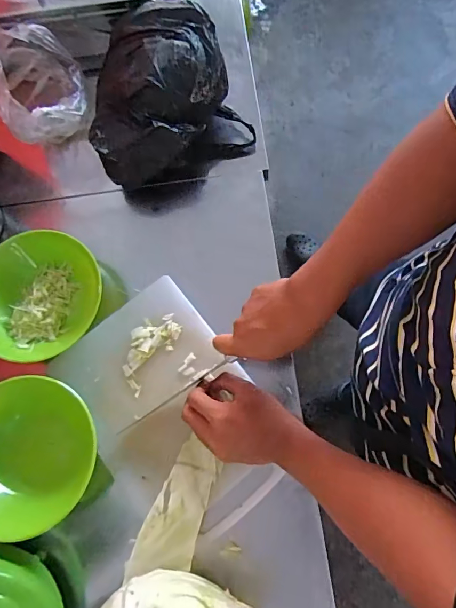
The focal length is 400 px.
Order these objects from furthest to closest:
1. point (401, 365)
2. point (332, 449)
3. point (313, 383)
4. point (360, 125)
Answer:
point (360, 125) → point (313, 383) → point (332, 449) → point (401, 365)

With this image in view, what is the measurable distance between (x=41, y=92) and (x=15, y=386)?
17.67 inches

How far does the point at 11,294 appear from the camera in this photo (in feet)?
1.741

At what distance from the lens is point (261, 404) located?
48.0 cm

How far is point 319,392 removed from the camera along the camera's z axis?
1.266 metres

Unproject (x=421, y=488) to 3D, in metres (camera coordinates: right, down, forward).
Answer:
(0.171, 0.162, 0.355)

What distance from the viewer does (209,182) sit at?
0.613 meters

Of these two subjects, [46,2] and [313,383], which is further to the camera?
[313,383]

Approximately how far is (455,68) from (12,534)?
185.1cm

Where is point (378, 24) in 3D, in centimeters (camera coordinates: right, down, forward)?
(58.7, -109.2, 148.6)

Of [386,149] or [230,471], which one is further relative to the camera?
[386,149]

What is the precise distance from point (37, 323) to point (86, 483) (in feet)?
0.695

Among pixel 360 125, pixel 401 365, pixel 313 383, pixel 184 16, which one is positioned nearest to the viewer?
pixel 401 365

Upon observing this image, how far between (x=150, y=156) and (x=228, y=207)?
0.474ft

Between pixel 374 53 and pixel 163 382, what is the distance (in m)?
1.548

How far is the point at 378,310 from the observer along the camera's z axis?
0.562 metres

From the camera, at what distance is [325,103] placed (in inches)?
57.63

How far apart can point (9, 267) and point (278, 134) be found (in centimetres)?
118.1

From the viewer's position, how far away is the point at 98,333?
0.559 m

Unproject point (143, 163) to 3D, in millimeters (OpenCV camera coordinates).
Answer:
(-118, -197, 562)

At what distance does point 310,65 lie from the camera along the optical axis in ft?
4.889

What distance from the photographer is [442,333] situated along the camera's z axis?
30.7cm

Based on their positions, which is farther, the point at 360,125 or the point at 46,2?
the point at 360,125
